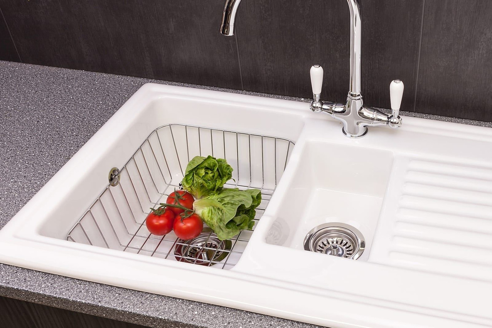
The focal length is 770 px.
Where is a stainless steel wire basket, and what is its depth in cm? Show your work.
Location: (165, 179)
Edge pixels: (66, 238), (293, 144)
Apparent size = sqrt((293 - 66)^2 + (238 - 144)^2) = 246 px
True size ≈ 49.3 cm
Depth = focal length * true size / apparent size = 770 * 49.3 / 246 = 154.3 cm
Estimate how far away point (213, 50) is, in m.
1.582
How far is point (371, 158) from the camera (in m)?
1.428
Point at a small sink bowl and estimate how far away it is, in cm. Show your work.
Location: (332, 192)
Edge pixels: (266, 238), (393, 154)
Apparent size = sqrt((393 - 266)^2 + (238 - 154)^2) = 152 px
True size ≈ 28.5 cm
Depth = focal length * true size / apparent size = 770 * 28.5 / 152 = 144.4 cm
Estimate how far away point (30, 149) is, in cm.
150.7
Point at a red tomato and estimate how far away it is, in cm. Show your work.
Location: (160, 222)
Edge pixels: (147, 227), (175, 215)
Apparent size = sqrt((175 - 147)^2 + (227 - 215)^2) = 30 px
True size ≈ 5.6 cm
Depth = focal length * true size / apparent size = 770 * 5.6 / 30 = 143.7 cm
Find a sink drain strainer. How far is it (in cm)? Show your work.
Location: (335, 240)
Edge pixels: (305, 237), (365, 243)
Apparent size = sqrt((365 - 305)^2 + (243 - 237)^2) = 60 px
True size ≈ 10.9 cm
Depth = focal length * true size / apparent size = 770 * 10.9 / 60 = 139.9 cm
